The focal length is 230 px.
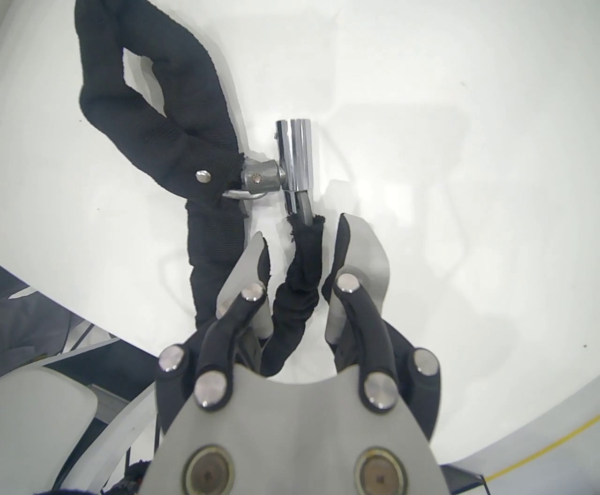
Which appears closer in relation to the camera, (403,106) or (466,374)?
(403,106)

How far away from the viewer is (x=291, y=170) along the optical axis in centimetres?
11.6

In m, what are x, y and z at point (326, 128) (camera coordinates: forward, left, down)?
(0.122, -0.015, -0.060)

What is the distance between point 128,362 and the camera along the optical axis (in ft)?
1.941

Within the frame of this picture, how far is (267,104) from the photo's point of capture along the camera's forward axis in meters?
0.120

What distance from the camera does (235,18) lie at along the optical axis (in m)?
0.105

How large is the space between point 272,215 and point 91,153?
0.127 metres

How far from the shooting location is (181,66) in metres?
0.103

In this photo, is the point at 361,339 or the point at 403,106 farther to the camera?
the point at 403,106

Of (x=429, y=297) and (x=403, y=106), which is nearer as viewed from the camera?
(x=403, y=106)

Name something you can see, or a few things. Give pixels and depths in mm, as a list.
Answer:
- lock [294, 155]: 114 mm

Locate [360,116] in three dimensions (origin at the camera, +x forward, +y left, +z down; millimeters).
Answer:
(118, -33, -65)

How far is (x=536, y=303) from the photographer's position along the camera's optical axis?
152 mm

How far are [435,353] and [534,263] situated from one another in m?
0.095

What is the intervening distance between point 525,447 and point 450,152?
364 millimetres

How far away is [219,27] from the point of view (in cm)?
10.7

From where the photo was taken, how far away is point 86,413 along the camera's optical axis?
309 millimetres

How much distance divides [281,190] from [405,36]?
9.9 cm
